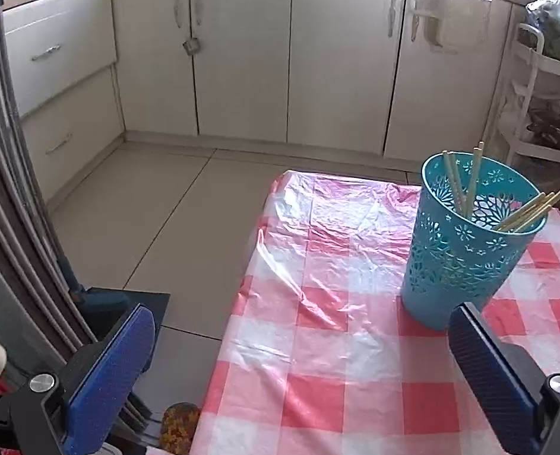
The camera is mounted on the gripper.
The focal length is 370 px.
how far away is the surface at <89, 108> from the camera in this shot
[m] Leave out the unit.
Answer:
1.242
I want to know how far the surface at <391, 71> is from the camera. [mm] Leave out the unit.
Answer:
1162
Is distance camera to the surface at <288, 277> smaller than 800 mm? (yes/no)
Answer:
yes
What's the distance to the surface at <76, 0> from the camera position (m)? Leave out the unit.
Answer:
0.942
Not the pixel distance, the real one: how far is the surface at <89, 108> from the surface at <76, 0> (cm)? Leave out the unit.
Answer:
43.3
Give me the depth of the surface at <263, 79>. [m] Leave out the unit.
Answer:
1.267
